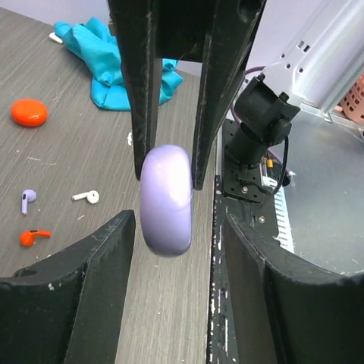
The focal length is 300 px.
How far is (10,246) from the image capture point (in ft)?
1.06

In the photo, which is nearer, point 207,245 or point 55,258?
point 55,258

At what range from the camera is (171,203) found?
110 mm

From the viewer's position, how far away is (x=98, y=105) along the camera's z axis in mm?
515

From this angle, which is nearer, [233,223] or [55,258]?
[55,258]

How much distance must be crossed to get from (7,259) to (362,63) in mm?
776

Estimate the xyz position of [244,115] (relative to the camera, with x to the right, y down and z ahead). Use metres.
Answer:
(0.095, -0.100, 0.451)

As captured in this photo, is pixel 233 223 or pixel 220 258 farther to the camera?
pixel 220 258

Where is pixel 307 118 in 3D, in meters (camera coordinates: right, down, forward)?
(0.308, -0.155, 0.728)

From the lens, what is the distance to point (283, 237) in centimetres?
45.6

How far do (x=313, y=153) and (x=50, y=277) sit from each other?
0.65 metres

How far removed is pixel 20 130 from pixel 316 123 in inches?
25.24

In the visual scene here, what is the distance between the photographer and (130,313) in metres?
0.32

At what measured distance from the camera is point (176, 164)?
11.7 centimetres

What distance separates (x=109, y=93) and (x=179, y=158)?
45.1 centimetres

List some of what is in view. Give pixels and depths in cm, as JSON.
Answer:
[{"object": "red-orange case", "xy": [29, 112], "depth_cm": 43.4}]

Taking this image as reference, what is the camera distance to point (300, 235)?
470 millimetres

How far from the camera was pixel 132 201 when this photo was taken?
16.30 inches
